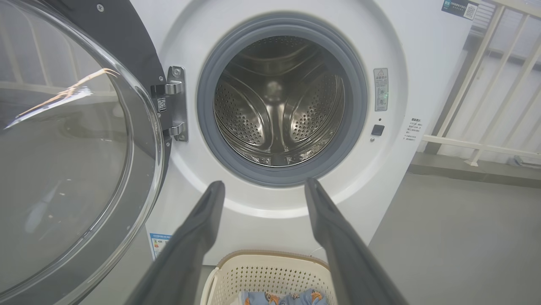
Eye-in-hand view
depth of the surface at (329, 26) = 0.328 metres
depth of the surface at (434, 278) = 0.623 metres
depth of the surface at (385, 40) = 0.335 metres
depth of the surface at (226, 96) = 0.388 metres
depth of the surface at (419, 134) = 0.406 metres
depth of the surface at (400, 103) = 0.384 metres
